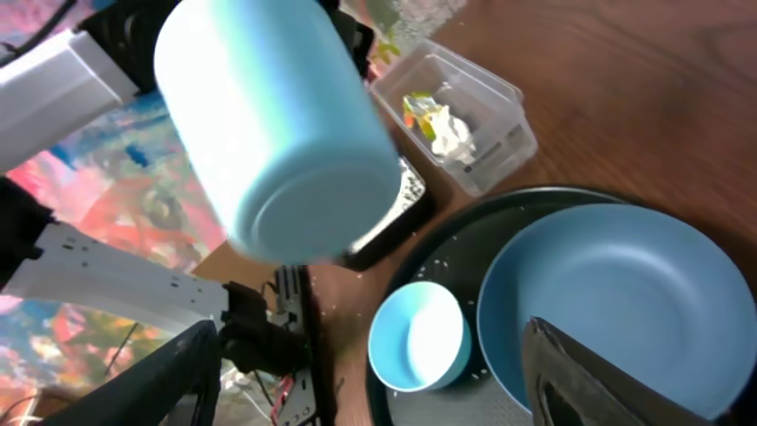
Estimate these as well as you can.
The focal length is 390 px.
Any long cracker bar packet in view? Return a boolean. False
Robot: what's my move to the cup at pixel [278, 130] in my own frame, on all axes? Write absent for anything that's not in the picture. Left 2.8 cm; up 4.6 cm; forward 3.8 cm
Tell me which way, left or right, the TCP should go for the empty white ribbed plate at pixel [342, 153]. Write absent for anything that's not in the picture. absent
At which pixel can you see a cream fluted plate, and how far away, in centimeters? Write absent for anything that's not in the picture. absent
